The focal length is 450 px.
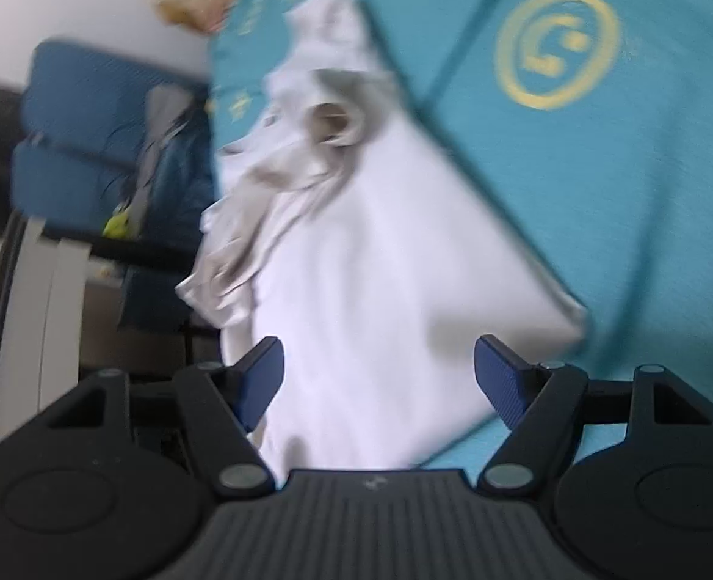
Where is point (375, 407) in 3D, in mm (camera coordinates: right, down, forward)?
(9, 60, 228)

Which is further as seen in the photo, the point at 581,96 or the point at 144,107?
the point at 144,107

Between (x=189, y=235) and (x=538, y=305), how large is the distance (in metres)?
1.209

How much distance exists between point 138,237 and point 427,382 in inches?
45.34

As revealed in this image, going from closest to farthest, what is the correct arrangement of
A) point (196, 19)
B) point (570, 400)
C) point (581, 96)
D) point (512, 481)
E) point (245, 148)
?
point (512, 481) → point (570, 400) → point (581, 96) → point (245, 148) → point (196, 19)

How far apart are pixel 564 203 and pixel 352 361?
0.135 m

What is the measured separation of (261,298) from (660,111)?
28.6 centimetres

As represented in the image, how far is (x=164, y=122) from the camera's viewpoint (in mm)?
1079

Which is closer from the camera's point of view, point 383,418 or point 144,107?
point 383,418

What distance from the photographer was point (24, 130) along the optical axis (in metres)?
1.192

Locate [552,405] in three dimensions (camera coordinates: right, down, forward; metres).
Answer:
(0.036, 0.022, 0.078)

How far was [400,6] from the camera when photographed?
31.1 centimetres

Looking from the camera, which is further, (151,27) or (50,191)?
(50,191)

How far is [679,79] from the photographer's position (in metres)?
0.141

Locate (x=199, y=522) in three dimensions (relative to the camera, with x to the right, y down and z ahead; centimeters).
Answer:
(-2.0, 3.0, 5.0)

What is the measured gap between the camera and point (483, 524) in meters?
0.049

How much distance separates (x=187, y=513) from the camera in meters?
0.050

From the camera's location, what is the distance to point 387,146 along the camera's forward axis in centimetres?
25.1

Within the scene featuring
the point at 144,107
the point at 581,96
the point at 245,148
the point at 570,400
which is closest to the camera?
the point at 570,400

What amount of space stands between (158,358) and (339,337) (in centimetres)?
168.0

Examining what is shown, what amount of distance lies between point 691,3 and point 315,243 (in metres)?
0.255

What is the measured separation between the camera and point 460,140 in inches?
9.54

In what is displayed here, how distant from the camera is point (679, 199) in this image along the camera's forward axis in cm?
13.9
